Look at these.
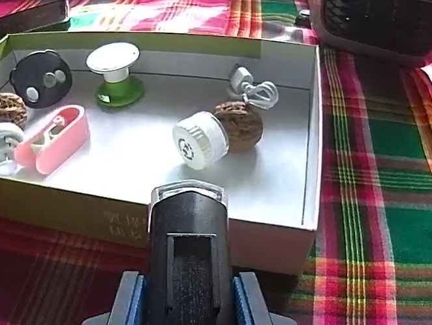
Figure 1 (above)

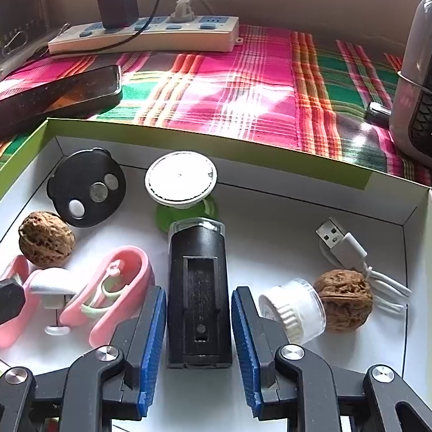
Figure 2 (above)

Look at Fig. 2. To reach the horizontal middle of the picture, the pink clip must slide right.
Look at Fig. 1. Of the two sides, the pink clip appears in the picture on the left.
